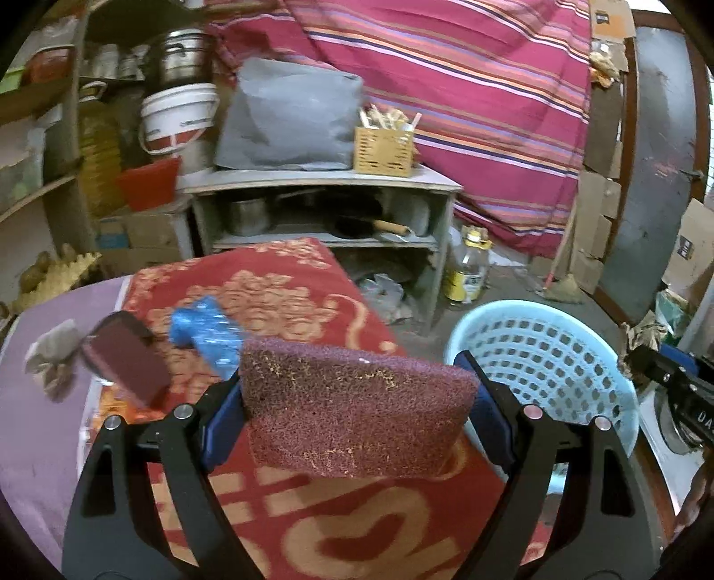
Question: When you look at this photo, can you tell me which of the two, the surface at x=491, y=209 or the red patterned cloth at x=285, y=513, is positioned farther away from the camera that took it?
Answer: the surface at x=491, y=209

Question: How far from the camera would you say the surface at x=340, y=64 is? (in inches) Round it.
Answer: 31 in

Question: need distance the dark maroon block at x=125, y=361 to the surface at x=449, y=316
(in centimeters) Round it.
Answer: 109 cm

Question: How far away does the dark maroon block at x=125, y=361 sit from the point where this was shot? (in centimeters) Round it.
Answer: 18 cm

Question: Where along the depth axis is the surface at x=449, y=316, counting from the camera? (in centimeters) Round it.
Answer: 109 cm

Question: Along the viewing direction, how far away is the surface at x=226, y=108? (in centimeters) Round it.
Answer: 79 cm

